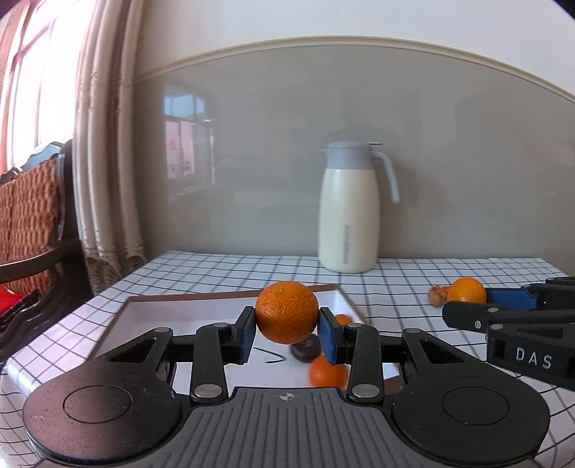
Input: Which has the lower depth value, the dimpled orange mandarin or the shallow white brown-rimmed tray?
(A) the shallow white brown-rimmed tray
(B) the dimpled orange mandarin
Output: (B) the dimpled orange mandarin
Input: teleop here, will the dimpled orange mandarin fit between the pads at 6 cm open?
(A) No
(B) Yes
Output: (B) Yes
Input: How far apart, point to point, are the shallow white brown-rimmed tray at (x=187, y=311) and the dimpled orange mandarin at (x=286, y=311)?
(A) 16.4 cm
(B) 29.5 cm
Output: (B) 29.5 cm
